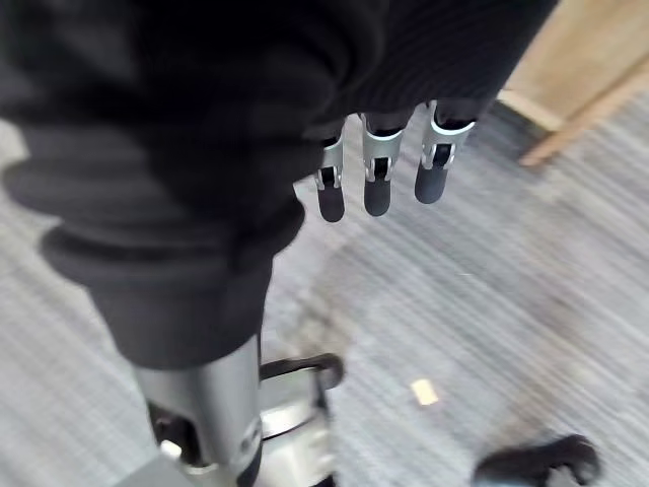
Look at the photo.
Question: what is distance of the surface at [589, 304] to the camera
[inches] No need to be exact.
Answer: Approximately 22 inches.

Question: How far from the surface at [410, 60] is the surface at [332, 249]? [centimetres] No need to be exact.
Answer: Approximately 51 centimetres.

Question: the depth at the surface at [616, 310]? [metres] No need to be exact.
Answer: Approximately 0.55 metres.

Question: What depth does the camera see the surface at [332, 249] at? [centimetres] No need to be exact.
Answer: Approximately 58 centimetres.

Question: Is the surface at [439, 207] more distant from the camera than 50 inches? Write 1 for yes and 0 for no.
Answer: 0

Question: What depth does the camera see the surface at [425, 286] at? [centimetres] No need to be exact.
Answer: Approximately 56 centimetres.

